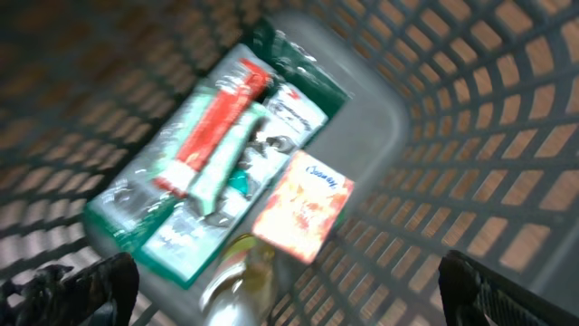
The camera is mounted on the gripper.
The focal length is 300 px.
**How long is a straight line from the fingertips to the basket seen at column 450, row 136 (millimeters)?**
240 mm

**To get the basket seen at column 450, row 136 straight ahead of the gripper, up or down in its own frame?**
down

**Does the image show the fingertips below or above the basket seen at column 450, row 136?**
below

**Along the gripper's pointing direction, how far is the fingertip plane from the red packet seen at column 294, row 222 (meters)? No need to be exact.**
0.11 m

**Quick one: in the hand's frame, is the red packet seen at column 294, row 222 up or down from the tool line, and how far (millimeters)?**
down: 67 mm

